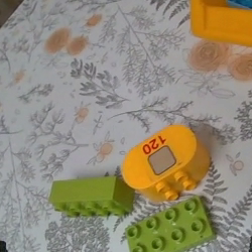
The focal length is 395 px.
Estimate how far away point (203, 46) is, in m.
0.372
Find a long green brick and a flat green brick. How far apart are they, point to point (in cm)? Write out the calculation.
Long green brick: at (91, 195), depth ≈ 30.8 cm
Flat green brick: at (169, 231), depth ≈ 28.2 cm
Gap across the image ≈ 6.2 cm
Depth gap = 30.8 - 28.2 = 2.6 cm
Total distance = √(gap across the image² + depth gap²) = √(6.2² + 2.6²) = 6.7 cm
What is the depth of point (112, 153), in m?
0.361
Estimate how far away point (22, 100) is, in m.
0.474
